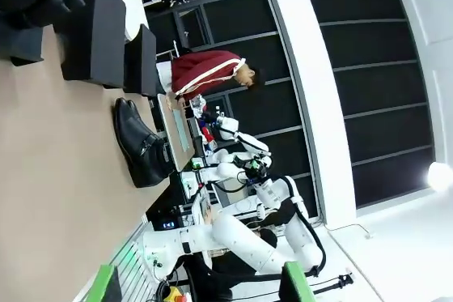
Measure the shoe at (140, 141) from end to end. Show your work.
Real size ≈ 26.1 cm
Edges: (124, 100), (157, 183)
Size in pixels = √((157 - 124)² + (183 - 100)²) = 89 px
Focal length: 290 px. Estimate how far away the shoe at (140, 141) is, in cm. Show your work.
Depth = focal length × real size / size in pixels = 290 × 26.1 / 89 = 85.0 cm
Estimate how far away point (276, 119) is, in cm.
449.6
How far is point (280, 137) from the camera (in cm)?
455.5
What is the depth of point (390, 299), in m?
2.302
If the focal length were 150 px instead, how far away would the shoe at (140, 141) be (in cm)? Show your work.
Depth = focal length × real size / size in pixels = 150 × 26.1 / 89 = 44.0 cm
